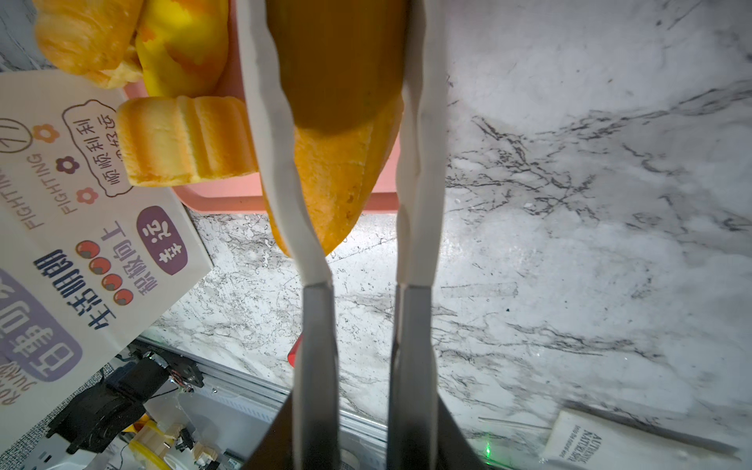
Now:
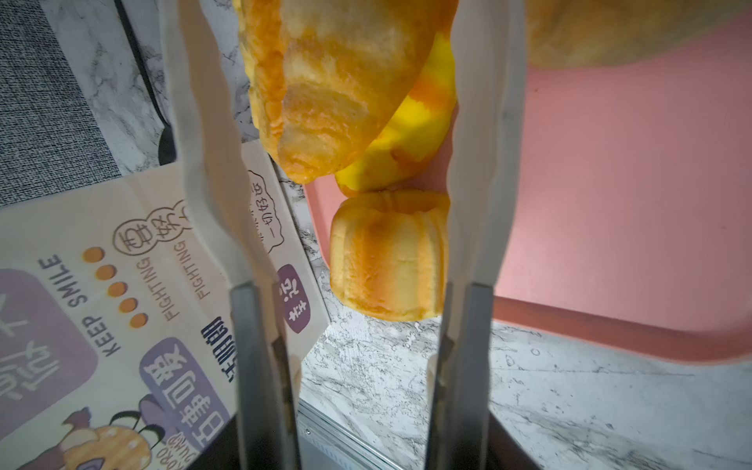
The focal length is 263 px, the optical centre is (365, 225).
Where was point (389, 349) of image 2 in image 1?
[254, 274]
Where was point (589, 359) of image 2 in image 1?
[374, 234]
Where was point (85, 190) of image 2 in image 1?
out of view
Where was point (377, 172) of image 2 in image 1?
[169, 77]
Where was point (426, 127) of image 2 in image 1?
[192, 28]
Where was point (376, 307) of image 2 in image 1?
[147, 175]
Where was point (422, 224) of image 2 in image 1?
[176, 101]
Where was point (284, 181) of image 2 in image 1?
hidden
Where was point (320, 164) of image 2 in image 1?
[76, 48]
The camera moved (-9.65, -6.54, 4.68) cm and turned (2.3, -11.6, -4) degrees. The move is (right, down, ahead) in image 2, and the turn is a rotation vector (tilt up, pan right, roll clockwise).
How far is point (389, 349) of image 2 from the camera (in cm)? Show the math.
In image 1: (254, 274)
Lens distortion: small, but non-square pixels can throw off triangulation
Depth by eye ≈ 28.3 cm
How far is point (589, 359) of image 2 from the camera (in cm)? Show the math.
In image 1: (374, 234)
Lens distortion: small, but non-square pixels can throw off triangulation
Depth by eye ≈ 17.5 cm
